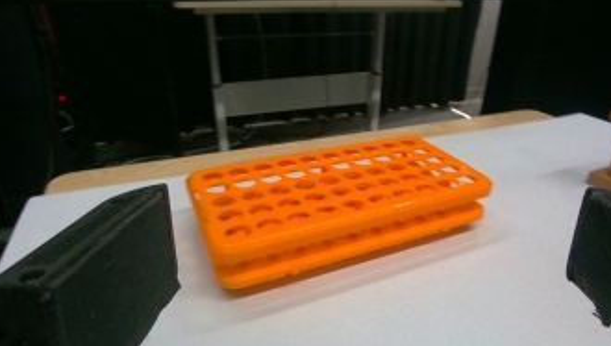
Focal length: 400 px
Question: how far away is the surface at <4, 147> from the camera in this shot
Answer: It's about 1.279m away.

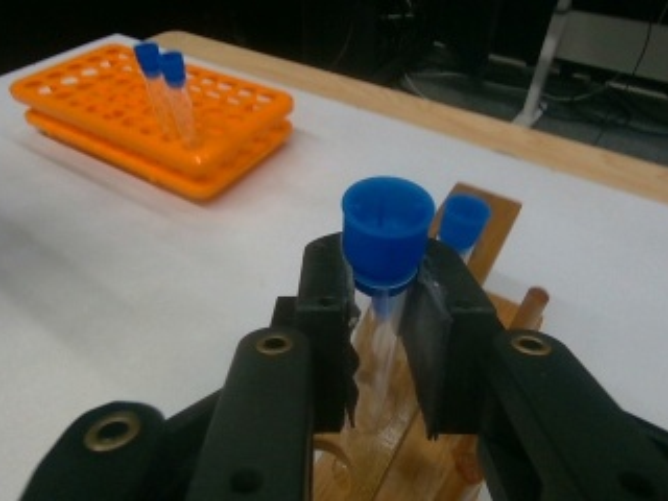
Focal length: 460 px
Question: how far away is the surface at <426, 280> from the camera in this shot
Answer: It's about 0.081m away.

